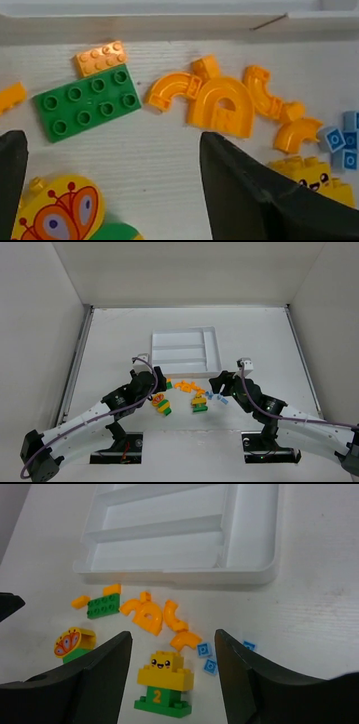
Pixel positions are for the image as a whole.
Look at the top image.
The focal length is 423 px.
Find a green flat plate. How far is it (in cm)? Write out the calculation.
Location: (86, 101)
Edges: (40, 121), (132, 84)
Size in pixels = √((132 − 40)² + (121 − 84)²) = 99 px
Physical size ≈ 6.4 cm
Depth = focal length × physical size ÷ size in pixels = 423 × 6.4 ÷ 99 = 27.3 cm
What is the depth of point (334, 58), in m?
0.346
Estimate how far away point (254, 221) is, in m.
0.089
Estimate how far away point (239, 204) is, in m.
0.100
